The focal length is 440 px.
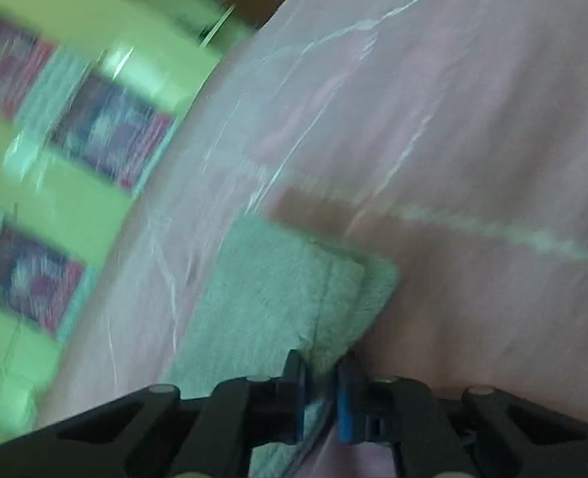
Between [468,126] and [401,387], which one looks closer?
[401,387]

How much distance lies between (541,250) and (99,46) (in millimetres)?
1978

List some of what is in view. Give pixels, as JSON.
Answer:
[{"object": "pants", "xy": [276, 289]}]

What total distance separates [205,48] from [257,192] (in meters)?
1.751

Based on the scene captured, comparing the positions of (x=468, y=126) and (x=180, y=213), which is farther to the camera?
(x=180, y=213)

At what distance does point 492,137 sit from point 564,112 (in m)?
0.029

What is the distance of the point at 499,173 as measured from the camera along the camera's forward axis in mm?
127

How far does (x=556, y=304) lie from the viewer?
91 mm

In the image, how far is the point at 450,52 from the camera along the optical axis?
186 millimetres

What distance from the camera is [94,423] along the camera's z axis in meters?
0.076

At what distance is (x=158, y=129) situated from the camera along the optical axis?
71.75 inches

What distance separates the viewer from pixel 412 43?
0.224m

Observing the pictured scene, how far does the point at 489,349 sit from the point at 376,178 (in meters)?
0.103

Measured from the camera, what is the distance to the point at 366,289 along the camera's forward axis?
0.141 meters

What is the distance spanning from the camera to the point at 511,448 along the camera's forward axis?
6.0 cm

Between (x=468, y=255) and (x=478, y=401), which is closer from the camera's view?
(x=478, y=401)

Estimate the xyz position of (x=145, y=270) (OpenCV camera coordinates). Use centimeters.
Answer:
(-18.8, 3.8, 54.6)

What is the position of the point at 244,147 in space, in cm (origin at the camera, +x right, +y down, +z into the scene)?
(-4.5, -8.2, 39.6)
